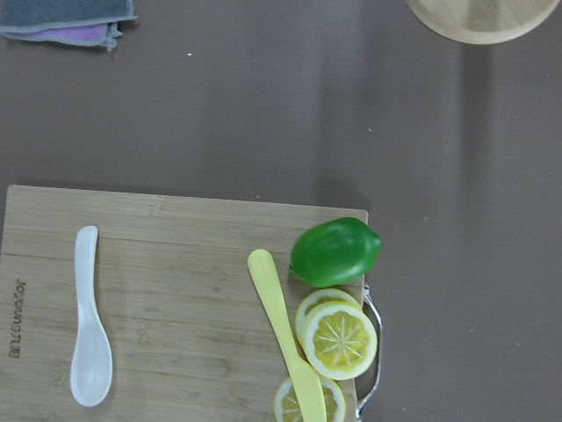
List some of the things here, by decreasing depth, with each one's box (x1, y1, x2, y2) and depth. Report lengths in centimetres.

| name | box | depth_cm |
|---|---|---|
| gray cloth | [0, 0, 136, 50] | 38.5 |
| wooden cutting board | [0, 186, 367, 422] | 35.3 |
| white spoon | [70, 226, 112, 407] | 34.4 |
| yellow lemon slice | [274, 377, 345, 422] | 33.8 |
| yellow lemon slice | [295, 288, 361, 343] | 33.6 |
| yellow plastic spatula | [248, 250, 327, 422] | 33.2 |
| yellow lemon slice | [301, 302, 378, 380] | 32.5 |

